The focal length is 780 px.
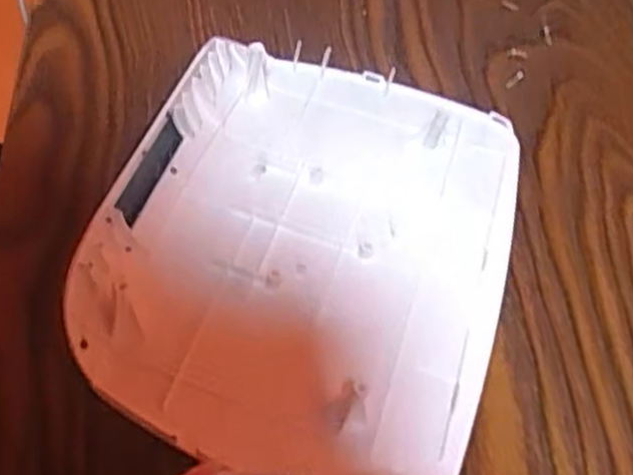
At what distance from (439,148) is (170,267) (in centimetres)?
11.7

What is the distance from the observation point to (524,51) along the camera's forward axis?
34.8 centimetres

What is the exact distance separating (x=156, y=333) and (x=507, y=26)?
0.21 m

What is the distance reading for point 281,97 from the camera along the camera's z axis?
0.32 m

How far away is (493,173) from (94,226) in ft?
0.50

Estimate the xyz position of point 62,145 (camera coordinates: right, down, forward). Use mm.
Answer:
(-98, -35, 286)

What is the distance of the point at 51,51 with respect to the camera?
32.0cm

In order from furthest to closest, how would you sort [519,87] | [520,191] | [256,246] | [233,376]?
[519,87]
[520,191]
[256,246]
[233,376]

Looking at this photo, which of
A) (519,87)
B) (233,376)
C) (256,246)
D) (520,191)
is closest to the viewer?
(233,376)

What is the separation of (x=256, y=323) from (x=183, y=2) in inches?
6.73

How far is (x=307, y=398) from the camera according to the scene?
24.6 cm

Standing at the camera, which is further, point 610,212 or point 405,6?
point 405,6

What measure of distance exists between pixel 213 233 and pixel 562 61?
0.581 feet

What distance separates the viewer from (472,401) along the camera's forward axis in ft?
0.83

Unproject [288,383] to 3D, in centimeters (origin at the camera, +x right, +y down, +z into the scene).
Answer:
(-0.9, 4.5, 24.8)

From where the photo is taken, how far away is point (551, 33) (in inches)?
14.01

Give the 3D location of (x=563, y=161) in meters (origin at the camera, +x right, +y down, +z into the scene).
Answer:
(0.094, -0.030, 0.316)

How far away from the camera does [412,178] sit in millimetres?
299

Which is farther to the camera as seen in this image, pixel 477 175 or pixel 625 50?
pixel 625 50

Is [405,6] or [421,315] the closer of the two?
[421,315]

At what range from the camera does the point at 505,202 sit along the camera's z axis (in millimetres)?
300

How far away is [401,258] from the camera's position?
0.914ft

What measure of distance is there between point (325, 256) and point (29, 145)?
0.12m
